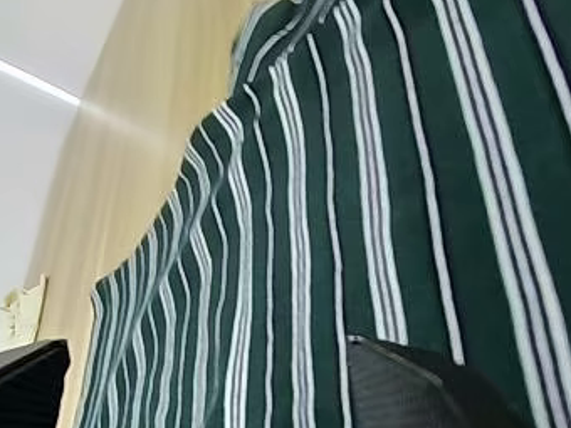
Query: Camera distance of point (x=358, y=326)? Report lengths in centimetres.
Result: 14.8 centimetres.
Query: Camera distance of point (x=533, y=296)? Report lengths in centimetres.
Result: 11.5 centimetres.
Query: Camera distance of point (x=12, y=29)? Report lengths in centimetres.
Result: 82.2 centimetres.
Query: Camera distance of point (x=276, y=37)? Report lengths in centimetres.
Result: 26.1 centimetres.
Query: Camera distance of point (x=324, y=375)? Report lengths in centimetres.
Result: 15.1 centimetres.
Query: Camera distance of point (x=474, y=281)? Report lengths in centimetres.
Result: 12.7 centimetres.
